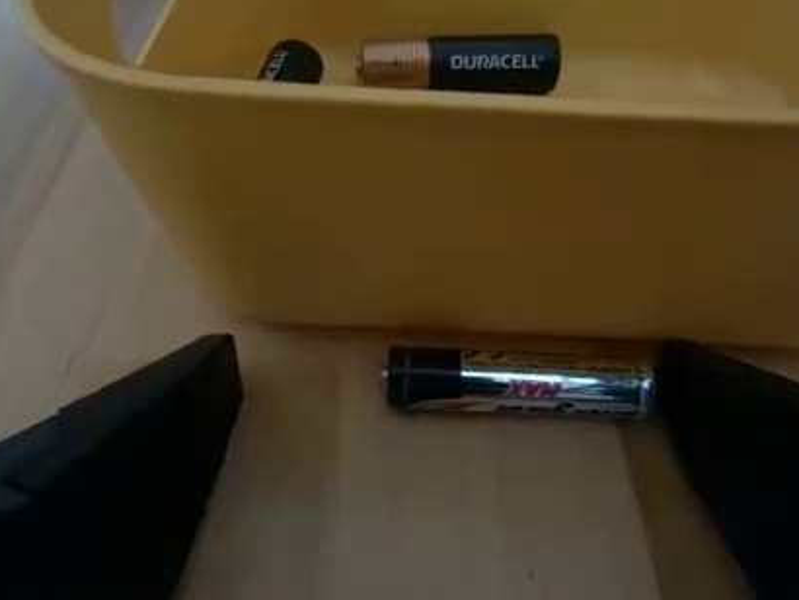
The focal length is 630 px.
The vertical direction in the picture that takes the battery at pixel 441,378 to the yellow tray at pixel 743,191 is up.
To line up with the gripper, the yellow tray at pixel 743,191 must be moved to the left in this image.
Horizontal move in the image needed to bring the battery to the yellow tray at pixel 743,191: right.
